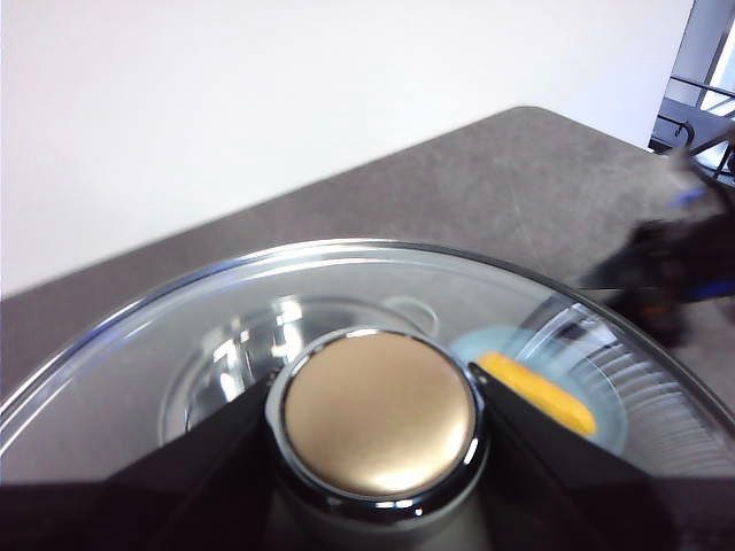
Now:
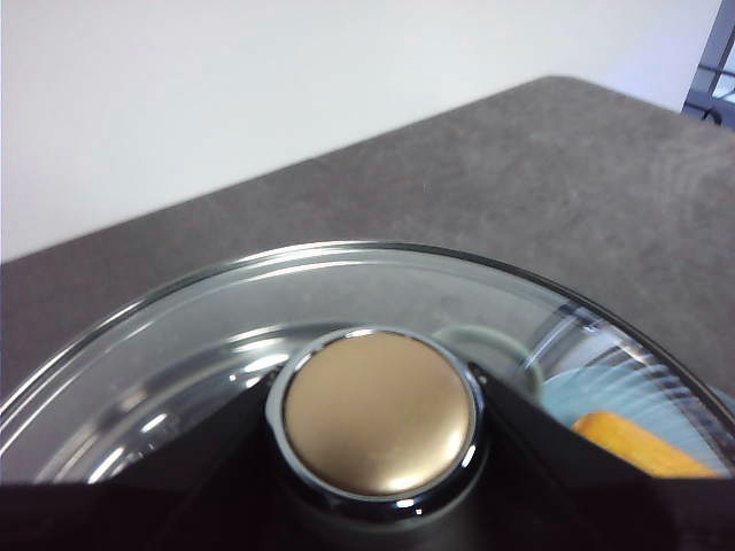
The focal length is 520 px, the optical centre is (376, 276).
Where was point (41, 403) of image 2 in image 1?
moved
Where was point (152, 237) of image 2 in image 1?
[209, 239]
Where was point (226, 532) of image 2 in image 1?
on the gripper
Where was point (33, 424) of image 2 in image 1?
moved
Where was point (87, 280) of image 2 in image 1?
[168, 269]
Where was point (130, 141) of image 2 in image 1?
[195, 172]
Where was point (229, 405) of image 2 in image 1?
on the gripper
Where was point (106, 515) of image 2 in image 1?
on the gripper
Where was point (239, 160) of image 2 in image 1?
[270, 182]
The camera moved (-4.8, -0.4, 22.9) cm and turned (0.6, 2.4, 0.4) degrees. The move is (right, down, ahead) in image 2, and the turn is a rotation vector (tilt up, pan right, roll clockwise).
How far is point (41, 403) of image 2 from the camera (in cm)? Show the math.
In image 1: it moved, so can't triangulate
Estimated depth ~ 16.4 cm
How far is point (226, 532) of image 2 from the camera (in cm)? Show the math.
In image 1: it moves with the camera, so can't triangulate
Estimated depth ~ 9.6 cm
